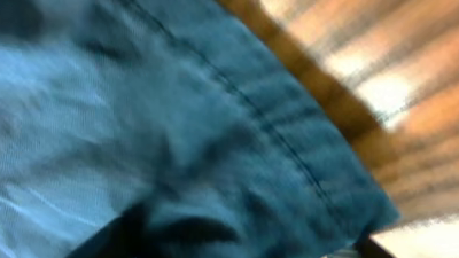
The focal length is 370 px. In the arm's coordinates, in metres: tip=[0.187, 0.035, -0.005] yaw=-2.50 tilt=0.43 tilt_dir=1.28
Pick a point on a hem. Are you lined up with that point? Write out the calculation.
Hem: pixel (308, 143)
Where the gripper would land: (237, 236)
Error right in the image ≈ 0.013 m
Error up in the image ≈ 0.033 m
Image right, in the arm's axes = (cos(yaw), sin(yaw)) = (cos(-2.50), sin(-2.50)) = (-0.801, -0.598)
Image up, in the arm's axes = (-sin(yaw), cos(yaw)) = (0.598, -0.801)
Move = error right × image right + error up × image up = 0.013 × (-0.801, -0.598) + 0.033 × (0.598, -0.801) = (0.009, -0.034) m
Goal = tip + move = (0.187, 0.035) + (0.009, -0.034) = (0.196, 0.001) m
Length of the move = √(0.009² + (-0.034)²) = 0.035 m
Lined up (within 0.02 m)? 0.035 ≥ 0.02, so no
